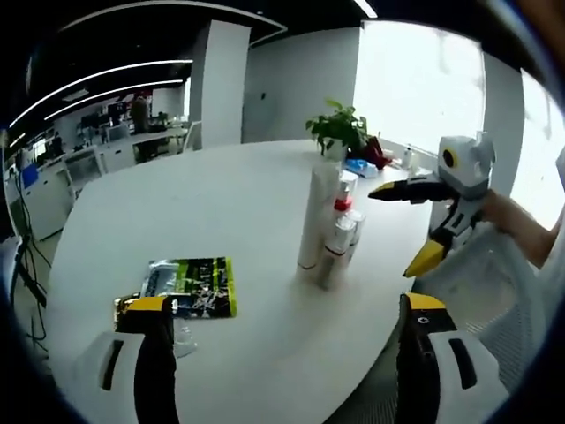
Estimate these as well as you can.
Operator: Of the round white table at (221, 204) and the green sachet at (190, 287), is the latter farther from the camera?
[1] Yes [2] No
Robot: 2
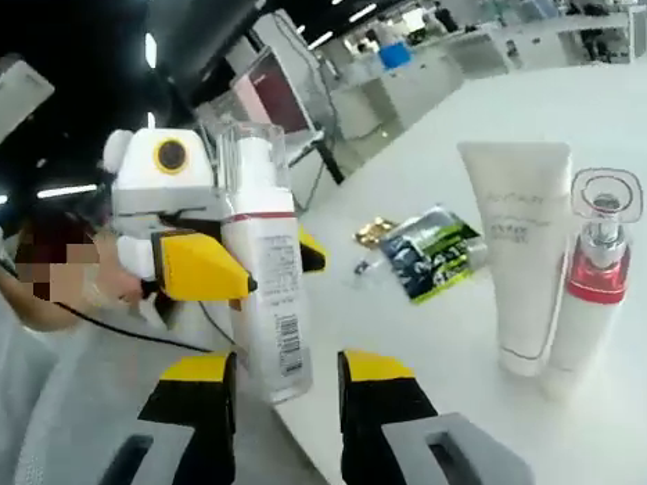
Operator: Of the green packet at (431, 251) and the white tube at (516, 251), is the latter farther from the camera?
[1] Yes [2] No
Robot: 2
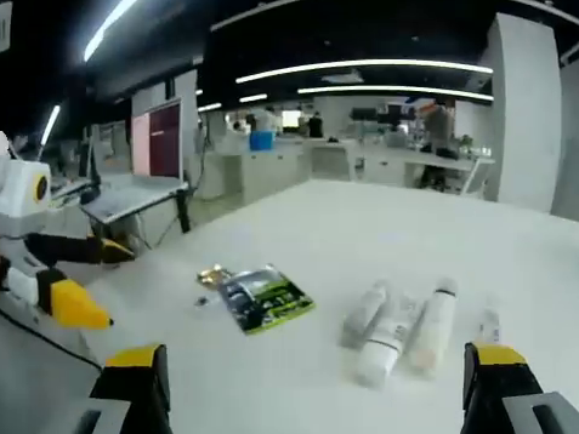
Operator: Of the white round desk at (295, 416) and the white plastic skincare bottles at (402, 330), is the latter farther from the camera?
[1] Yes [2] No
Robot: 1
